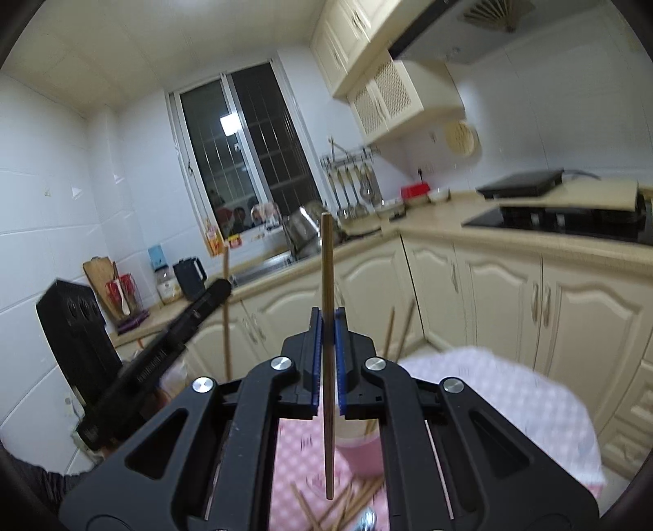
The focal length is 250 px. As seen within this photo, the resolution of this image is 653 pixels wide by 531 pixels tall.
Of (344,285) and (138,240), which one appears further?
(138,240)

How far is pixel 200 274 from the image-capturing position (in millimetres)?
1308

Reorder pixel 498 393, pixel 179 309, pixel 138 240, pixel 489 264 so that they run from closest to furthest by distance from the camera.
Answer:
pixel 498 393, pixel 489 264, pixel 179 309, pixel 138 240

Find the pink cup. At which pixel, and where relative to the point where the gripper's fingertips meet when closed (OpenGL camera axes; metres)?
[361, 454], offset (0.036, -0.192, -0.086)

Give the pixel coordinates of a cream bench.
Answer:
(441, 220)

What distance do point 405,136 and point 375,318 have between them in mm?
1356

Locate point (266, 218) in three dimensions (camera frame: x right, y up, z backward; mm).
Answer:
(-376, 201, -1490)

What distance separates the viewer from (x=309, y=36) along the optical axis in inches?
57.10

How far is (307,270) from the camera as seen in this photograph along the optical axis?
118.6 centimetres

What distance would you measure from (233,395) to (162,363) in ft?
0.234

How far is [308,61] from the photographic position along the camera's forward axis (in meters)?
1.576

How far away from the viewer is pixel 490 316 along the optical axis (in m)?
0.794

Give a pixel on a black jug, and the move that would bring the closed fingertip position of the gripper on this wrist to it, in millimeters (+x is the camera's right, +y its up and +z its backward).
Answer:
[189, 275], offset (-785, -101, -1134)

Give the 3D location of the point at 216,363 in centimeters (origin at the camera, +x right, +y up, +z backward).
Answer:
(-57.8, -57.7, -112.0)

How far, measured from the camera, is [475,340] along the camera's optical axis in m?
0.932

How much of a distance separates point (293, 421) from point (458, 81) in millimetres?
1619

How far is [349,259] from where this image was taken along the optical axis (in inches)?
48.49

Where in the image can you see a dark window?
(244,155)

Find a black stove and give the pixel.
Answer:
[571, 220]

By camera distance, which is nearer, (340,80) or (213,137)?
(340,80)

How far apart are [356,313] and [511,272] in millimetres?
806

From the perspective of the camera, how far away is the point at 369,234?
128.5 centimetres

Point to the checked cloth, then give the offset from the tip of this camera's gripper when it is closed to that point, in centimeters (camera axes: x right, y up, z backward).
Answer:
(489, 392), offset (25.0, -18.3, -15.9)
